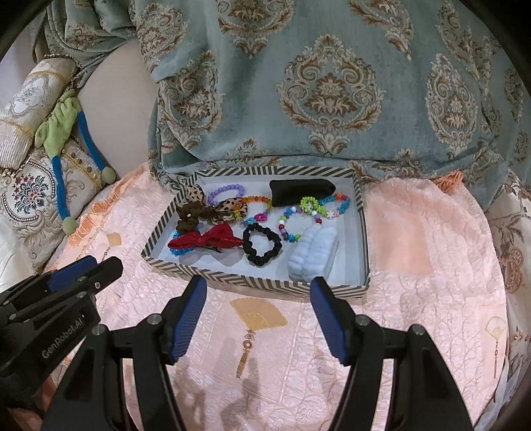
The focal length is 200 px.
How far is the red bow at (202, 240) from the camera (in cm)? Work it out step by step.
True span ≈ 9.7 cm
Edges: (171, 248), (233, 234)
Apparent span = √((233 − 171)² + (248 − 234)²) = 64 px
Depth = focal length × true span / apparent span = 200 × 9.7 / 64 = 30.3 cm
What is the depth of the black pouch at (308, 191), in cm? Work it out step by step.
True span ≈ 10.3 cm
Edges: (271, 193), (334, 191)
Apparent span = √((334 − 271)² + (193 − 191)²) = 63 px
Depth = focal length × true span / apparent span = 200 × 10.3 / 63 = 32.7 cm
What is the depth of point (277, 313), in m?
0.229
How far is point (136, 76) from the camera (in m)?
0.403
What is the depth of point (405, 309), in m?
0.186
